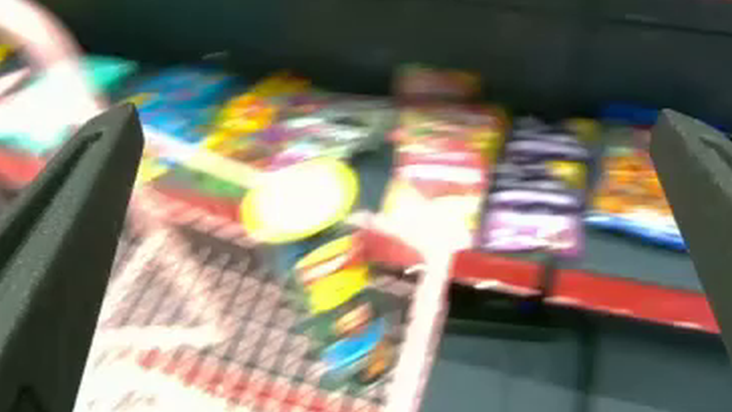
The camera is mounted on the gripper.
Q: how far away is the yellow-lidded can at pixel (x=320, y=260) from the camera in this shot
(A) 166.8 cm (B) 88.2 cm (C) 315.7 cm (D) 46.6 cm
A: (D) 46.6 cm
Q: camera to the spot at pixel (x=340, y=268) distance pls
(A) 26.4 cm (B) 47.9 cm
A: (B) 47.9 cm
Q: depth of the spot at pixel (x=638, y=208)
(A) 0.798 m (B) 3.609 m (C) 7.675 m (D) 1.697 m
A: (A) 0.798 m
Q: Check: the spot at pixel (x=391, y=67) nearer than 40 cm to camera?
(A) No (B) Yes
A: (A) No
